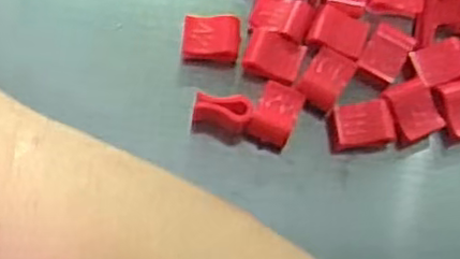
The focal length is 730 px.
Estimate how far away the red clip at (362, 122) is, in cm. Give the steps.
Opposite edges: (329, 125), (394, 125)
Real size ≈ 3.1 cm
Apparent size = 394 - 329 = 65 px
Depth = focal length × real size / apparent size = 730 × 3.1 / 65 = 34.8 cm
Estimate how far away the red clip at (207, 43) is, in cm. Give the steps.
Opposite edges: (181, 40), (241, 40)
Real size ≈ 2.9 cm
Apparent size = 241 - 181 = 60 px
Depth = focal length × real size / apparent size = 730 × 2.9 / 60 = 35.3 cm
